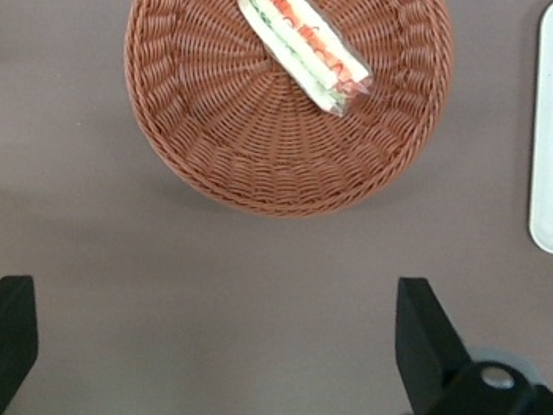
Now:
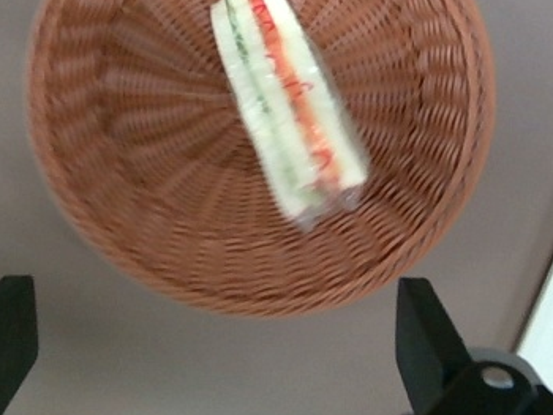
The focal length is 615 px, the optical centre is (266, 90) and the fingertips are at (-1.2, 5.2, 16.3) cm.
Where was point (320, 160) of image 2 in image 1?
[336, 69]
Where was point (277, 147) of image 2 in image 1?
[306, 71]
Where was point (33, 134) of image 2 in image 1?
[143, 122]
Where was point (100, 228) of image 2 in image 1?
[205, 177]
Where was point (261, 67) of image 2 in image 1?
[282, 26]
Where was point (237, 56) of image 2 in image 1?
[264, 25]
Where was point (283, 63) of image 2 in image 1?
[296, 19]
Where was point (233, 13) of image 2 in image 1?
[253, 0]
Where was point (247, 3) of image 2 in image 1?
out of view
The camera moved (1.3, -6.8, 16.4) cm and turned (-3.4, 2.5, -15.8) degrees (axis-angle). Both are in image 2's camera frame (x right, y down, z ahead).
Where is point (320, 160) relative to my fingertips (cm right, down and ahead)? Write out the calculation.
In image 1: (336, 69)
Lens distortion: small
Without the rotation = (336, 69) rotated by (3.4, -2.5, 15.8) degrees = (317, 49)
Shift in y = 49 - 160 = -111 px
Pixels from centre = 49 - 90 = -41 px
Depth = (focal length * move down - pixels from centre * move ahead) / shift = (615 * (-6.8) - (-41) * 16.4) / (-111) = (-4182 - (-672.4)) / (-111) = -3509.6 / (-111) = 31.6 cm
Right of the camera = (x - centre x) * depth / focal length = (320 - 266) * 31.6 / 615 = 2.8 cm
Down from the camera = (y - centre y) * depth / focal length = (160 - 90) * 31.6 / 615 = 3.6 cm
From the fingertips = (right, down, depth) - fingertips = (2.8, 3.6, 31.6) - (-1.2, 5.2, 16.3) = (4.0, -1.6, 15.3) cm
Between the fingers? no
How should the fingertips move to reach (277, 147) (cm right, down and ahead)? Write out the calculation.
In image 1: (306, 71)
Lens distortion: small
Without the rotation = (306, 71) rotated by (3.4, -2.5, 15.8) degrees = (288, 43)
Shift in y = 43 - 147 = -104 px
Pixels from centre = 43 - 90 = -47 px
Depth = (focal length * move down - pixels from centre * move ahead) / shift = (615 * (-6.8) - (-47) * 16.4) / (-104) = (-4182 - (-770.8)) / (-104) = -3411.2 / (-104) = 32.8 cm
Right of the camera = (x - centre x) * depth / focal length = (277 - 266) * 32.8 / 615 = 0.6 cm
Down from the camera = (y - centre y) * depth / focal length = (147 - 90) * 32.8 / 615 = 3.0 cm
From the fingertips = (right, down, depth) - fingertips = (0.6, 3.0, 32.8) - (-1.2, 5.2, 16.3) = (1.8, -2.2, 16.5) cm
Between the fingers? no
